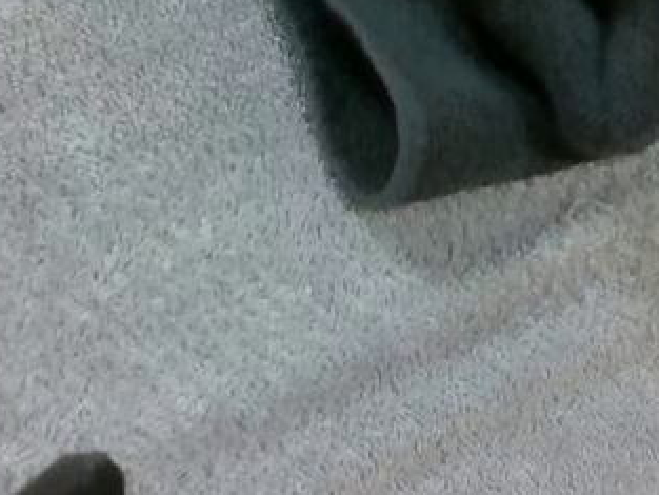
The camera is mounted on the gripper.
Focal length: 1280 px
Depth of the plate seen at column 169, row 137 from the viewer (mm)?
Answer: I don't see the plate anywhere in the frame.
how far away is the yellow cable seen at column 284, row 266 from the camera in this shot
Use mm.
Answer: I can't spot any yellow cable.
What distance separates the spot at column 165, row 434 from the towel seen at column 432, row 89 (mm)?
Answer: Best guess: 116 mm.
